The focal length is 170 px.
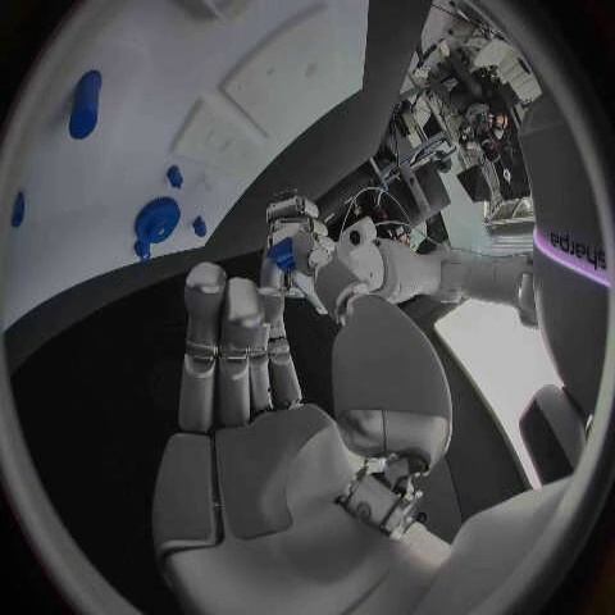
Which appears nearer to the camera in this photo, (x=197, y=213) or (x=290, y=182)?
(x=197, y=213)

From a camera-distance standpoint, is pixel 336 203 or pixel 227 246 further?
pixel 336 203

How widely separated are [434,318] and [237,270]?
261.3 cm

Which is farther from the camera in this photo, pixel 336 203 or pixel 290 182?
pixel 336 203

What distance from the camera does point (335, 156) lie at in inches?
15.18

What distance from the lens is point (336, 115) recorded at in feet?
0.74

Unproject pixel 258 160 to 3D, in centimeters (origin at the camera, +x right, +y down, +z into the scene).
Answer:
(-6.7, -17.8, 22.2)

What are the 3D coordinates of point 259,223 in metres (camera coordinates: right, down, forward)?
(-0.128, -0.198, 0.482)

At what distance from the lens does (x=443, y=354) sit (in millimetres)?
1685

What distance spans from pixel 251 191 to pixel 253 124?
0.15 meters

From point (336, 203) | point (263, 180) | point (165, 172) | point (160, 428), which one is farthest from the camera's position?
point (336, 203)

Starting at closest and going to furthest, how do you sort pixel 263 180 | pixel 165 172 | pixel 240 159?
pixel 165 172 → pixel 240 159 → pixel 263 180

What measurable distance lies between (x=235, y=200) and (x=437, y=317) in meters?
2.79

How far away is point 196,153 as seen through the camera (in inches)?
5.13

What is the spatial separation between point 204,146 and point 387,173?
131.5cm

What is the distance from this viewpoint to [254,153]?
0.20m

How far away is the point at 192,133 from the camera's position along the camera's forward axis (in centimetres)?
10.8

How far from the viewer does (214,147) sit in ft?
0.47

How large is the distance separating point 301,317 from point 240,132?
150.8cm

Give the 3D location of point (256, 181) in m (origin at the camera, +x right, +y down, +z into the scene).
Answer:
(-0.083, -0.183, 0.277)

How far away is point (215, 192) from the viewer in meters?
0.22

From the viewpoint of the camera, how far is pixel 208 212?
0.25 m

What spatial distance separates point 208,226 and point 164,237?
117 millimetres
